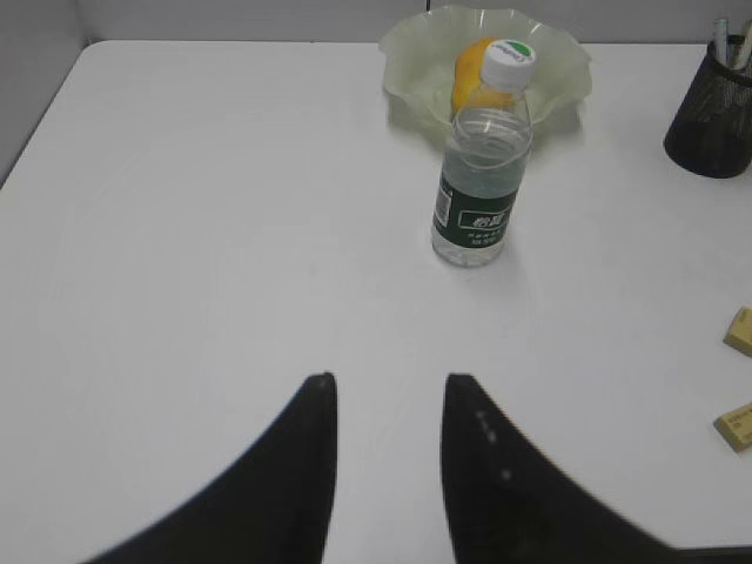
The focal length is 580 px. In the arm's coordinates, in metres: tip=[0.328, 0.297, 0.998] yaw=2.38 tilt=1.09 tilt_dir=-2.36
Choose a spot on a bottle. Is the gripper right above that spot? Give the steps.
Bottle: pixel (487, 152)
Spot straight below the gripper: below the image
Gap right in the image ≈ 0.075 m
Gap up in the image ≈ 0.249 m
Image right, in the arm's axes = (cos(yaw), sin(yaw)) = (cos(2.38), sin(2.38)) = (-0.724, 0.690)
Image up, in the arm's axes = (-sin(yaw), cos(yaw)) = (-0.690, -0.724)
Move = gap right × image right + gap up × image up = 0.075 × (-0.724, 0.690) + 0.249 × (-0.690, -0.724) = (-0.226, -0.129) m
Target = tip + move = (0.328, 0.297) + (-0.226, -0.129) = (0.102, 0.168) m
Distance to move = √((-0.226)² + (-0.129)²) = 0.260 m
Lined up (within 0.02 m)? 0.260 ≥ 0.02, so no
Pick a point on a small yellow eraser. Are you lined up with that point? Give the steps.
Small yellow eraser: pixel (737, 337)
Spot straight below the gripper: below the image
Gap right in the image ≈ 0.258 m
Gap up in the image ≈ 0.177 m
Image right, in the arm's axes = (cos(yaw), sin(yaw)) = (cos(2.38), sin(2.38)) = (-0.724, 0.690)
Image up, in the arm's axes = (-sin(yaw), cos(yaw)) = (-0.690, -0.724)
Move = gap right × image right + gap up × image up = 0.258 × (-0.724, 0.690) + 0.177 × (-0.690, -0.724) = (-0.309, 0.050) m
Target = tip + move = (0.328, 0.297) + (-0.309, 0.050) = (0.019, 0.347) m
Distance to move = √((-0.309)² + 0.050²) = 0.313 m
Lined up (within 0.02 m)? 0.313 ≥ 0.02, so no
